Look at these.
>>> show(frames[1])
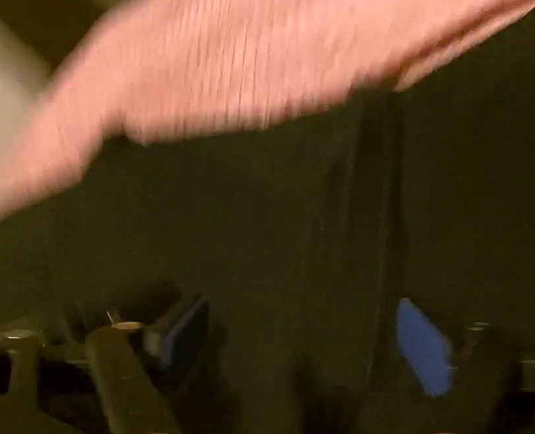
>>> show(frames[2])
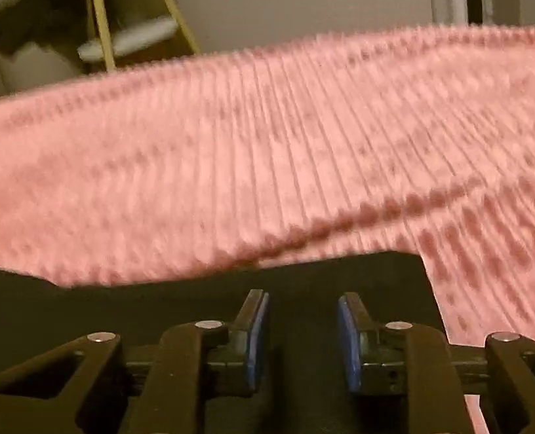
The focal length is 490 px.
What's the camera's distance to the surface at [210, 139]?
Approx. 35.8 cm.
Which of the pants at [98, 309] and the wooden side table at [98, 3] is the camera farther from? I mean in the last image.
The wooden side table.
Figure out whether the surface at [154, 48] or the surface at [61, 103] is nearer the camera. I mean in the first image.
The surface at [154, 48].
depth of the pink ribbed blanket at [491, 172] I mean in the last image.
Approx. 25.3 cm.
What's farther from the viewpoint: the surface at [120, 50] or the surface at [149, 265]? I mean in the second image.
The surface at [120, 50].
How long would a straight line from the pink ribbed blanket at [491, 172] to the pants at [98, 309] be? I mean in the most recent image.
Approx. 21.4 cm.
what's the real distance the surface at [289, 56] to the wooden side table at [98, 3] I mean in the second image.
Approx. 125.3 cm.
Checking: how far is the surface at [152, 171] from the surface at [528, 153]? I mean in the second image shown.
Approx. 24.7 cm.
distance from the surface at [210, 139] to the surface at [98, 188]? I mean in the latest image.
Approx. 8.9 cm.
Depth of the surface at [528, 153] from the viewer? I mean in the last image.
Approx. 25.8 cm.
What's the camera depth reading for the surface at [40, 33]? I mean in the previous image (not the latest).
Approx. 269.6 cm.
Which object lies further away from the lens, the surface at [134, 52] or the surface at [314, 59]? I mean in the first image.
The surface at [134, 52].
